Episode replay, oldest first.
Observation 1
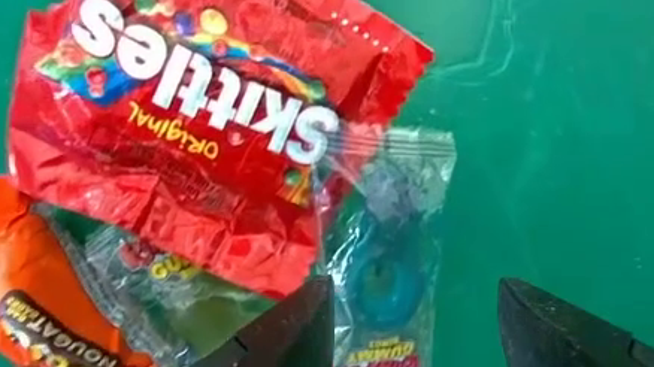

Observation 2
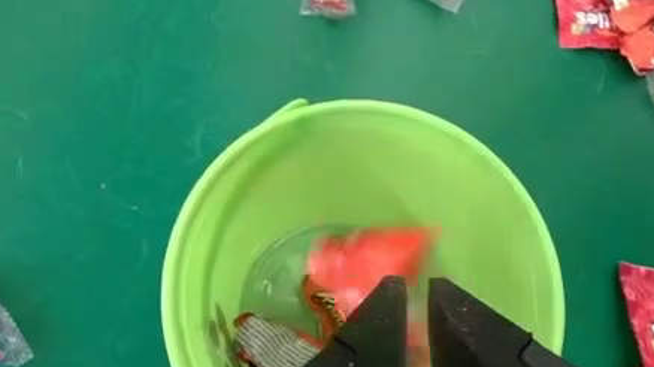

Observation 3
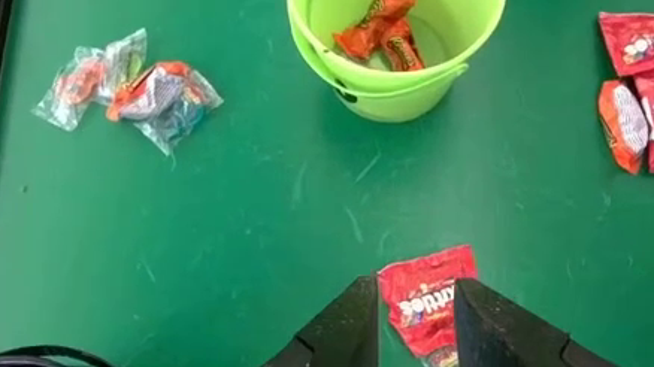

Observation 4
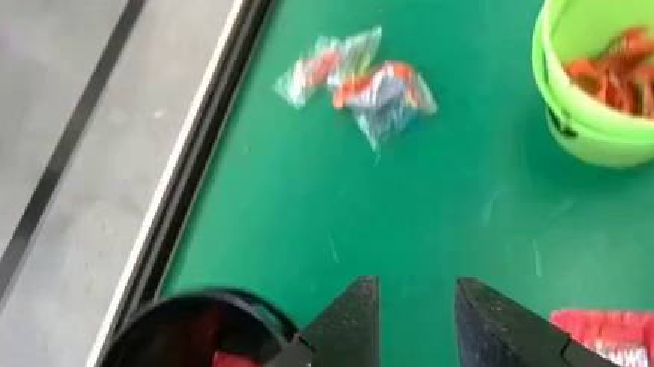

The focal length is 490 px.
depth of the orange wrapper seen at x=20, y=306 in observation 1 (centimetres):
11
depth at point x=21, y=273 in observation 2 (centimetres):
26
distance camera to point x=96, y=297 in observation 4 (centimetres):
145
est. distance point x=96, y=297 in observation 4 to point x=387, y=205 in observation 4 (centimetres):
130
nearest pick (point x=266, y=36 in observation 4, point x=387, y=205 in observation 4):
point x=387, y=205 in observation 4
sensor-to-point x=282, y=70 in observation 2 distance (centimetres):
33
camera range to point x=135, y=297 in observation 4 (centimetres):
45
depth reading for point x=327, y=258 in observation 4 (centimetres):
43
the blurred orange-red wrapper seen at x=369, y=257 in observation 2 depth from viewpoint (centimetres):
25
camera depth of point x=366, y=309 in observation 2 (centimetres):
8
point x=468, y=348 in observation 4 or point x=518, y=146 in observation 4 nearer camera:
point x=468, y=348 in observation 4
